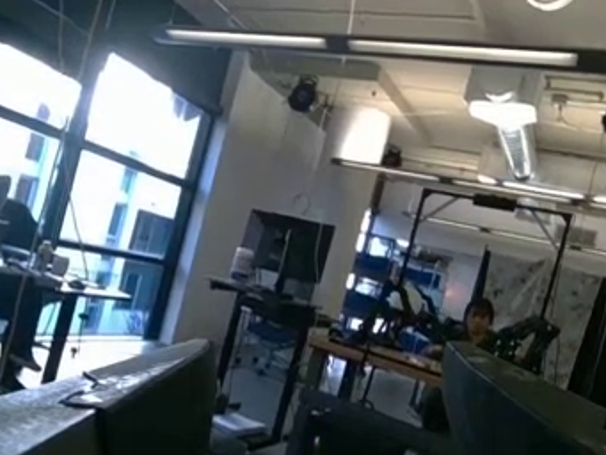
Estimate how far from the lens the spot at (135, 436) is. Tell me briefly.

Roughly 0.2 feet from the viewpoint.

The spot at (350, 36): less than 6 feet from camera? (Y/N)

N

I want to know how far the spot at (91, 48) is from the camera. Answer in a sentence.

The spot at (91, 48) sits about 13.5 feet away.

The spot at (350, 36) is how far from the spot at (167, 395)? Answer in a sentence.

It comes to 10.6 feet.

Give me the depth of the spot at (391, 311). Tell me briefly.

Somewhere near 11.5 feet.

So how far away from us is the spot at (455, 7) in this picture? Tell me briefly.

Maybe 12.8 feet.

